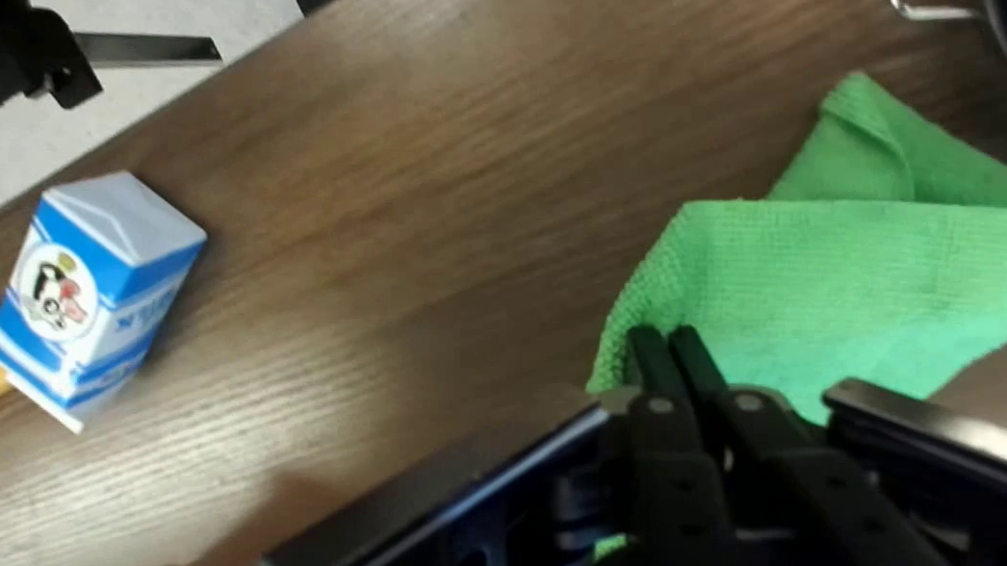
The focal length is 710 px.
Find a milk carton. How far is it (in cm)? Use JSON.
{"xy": [114, 244], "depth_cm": 24.6}
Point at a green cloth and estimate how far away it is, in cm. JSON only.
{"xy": [910, 251], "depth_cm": 19.5}
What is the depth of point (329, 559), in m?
0.086
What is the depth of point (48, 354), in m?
0.265
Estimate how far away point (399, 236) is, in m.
0.265
